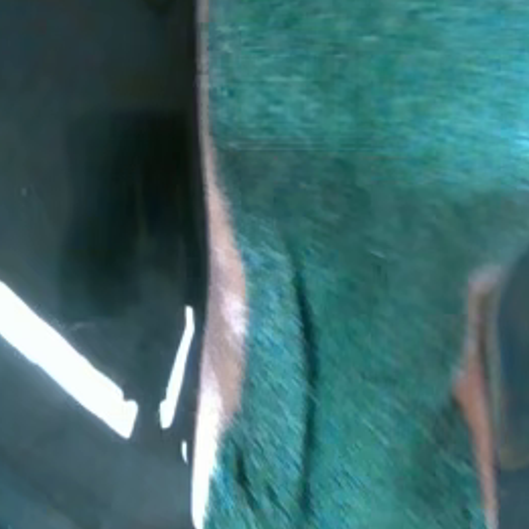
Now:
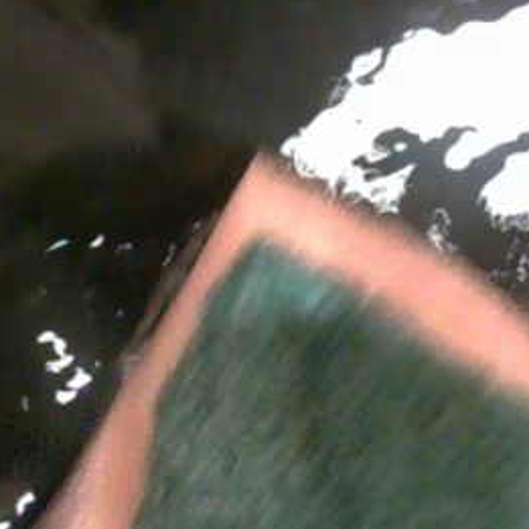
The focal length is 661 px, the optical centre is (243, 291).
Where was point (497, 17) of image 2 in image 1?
out of view
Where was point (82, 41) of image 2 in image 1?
out of view
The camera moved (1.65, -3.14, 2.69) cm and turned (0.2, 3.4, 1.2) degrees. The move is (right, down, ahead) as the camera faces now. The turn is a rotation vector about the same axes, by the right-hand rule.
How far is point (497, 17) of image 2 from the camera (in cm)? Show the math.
In image 1: out of view, so can't triangulate
Depth ≈ 6.8 cm
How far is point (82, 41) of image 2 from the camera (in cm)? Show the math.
In image 1: out of view, so can't triangulate
Depth ≈ 6.9 cm
